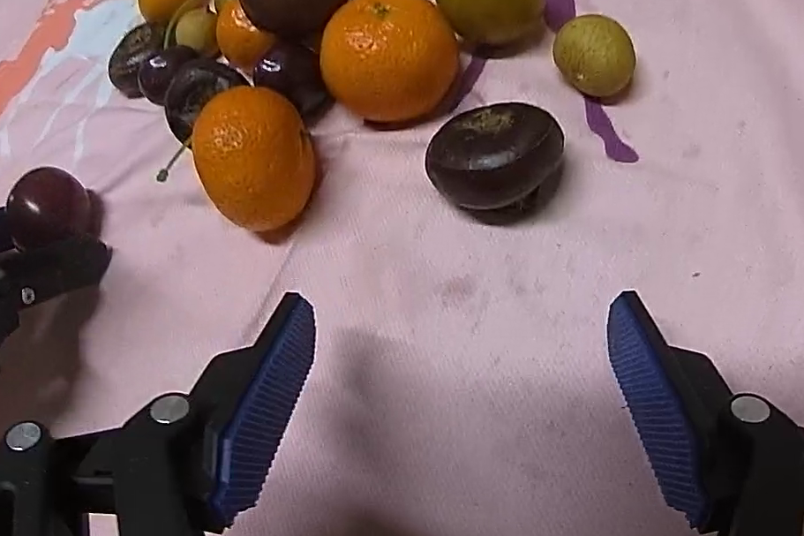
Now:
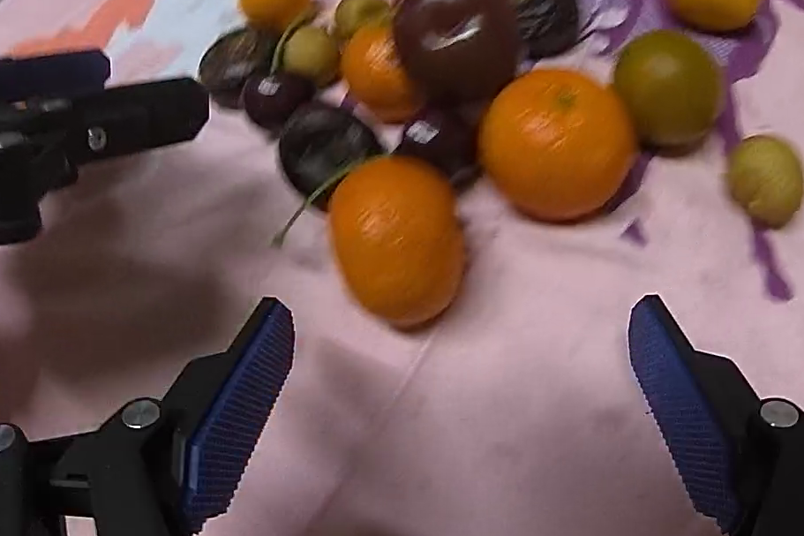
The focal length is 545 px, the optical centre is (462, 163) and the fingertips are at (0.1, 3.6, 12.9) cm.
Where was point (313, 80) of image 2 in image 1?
[199, 52]
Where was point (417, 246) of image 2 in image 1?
[256, 150]
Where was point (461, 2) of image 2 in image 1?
out of view
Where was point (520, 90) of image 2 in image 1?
[344, 12]
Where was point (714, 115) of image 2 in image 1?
[536, 9]
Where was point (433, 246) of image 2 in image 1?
[275, 151]
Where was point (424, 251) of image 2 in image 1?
[264, 155]
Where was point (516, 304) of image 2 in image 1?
[366, 200]
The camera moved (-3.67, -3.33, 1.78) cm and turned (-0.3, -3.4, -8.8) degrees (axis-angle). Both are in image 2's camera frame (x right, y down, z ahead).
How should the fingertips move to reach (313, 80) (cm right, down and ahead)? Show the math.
Match in image 1: (199, 52)
Lens distortion: too large to triangulate
Estimated depth ≈ 20.4 cm
Right of the camera ≈ -5.8 cm
Down from the camera ≈ -3.2 cm
From the fingertips = (right, down, depth) - fingertips = (-5.8, -3.2, 20.4) - (0.1, 3.6, 12.9) = (-5.9, -6.8, 7.5) cm
Between the fingers? no
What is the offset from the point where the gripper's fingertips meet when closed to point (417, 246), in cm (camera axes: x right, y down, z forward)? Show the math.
Match in image 1: (256, 150)
Lens distortion: small
Corrected for the turn = (256, 150) rotated by (0.3, 3.4, 8.8) degrees = (297, 119)
Disparity in y = 119 - 246 = -127 px
Pixels from centre = 119 - 163 = -44 px
Depth = (focal length × move down - pixels from centre × move ahead) / disparity = (545 × (-3.33) - (-44) × 1.78) / (-127) = (-1814.85 - (-78.32)) / (-127) = -1736.53 / (-127) = 13.7 cm
Right of the camera = (x - centre x) × depth / focal length = (417 - 462) × 13.7 / 545 = -1.1 cm
Down from the camera = (y - centre y) × depth / focal length = (246 - 163) × 13.7 / 545 = 2.1 cm
From the fingertips = (right, down, depth) - fingertips = (-1.1, 2.1, 13.7) - (0.1, 3.6, 12.9) = (-1.2, -1.5, 0.8) cm
Between the fingers? maybe
